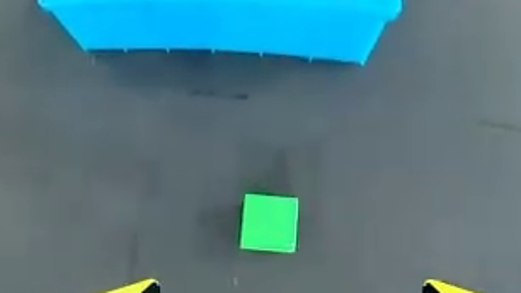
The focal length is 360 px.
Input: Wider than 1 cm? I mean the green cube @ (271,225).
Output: Yes.
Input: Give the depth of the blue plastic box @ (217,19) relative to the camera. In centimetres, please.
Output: 20 cm.
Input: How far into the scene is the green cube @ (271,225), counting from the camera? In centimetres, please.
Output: 19 cm.
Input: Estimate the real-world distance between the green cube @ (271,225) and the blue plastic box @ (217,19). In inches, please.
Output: 5 in.
